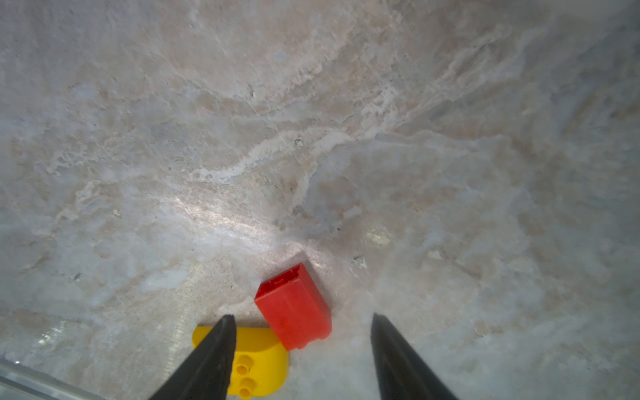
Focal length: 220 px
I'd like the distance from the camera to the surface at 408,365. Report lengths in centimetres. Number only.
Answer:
6.4
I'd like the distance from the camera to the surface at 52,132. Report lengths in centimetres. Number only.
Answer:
13.1
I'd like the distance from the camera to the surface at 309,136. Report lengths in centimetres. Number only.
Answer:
12.0
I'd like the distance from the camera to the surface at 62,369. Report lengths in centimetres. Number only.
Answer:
17.7
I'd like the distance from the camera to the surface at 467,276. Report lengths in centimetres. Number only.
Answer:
13.2
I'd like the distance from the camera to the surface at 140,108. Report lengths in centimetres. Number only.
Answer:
12.4
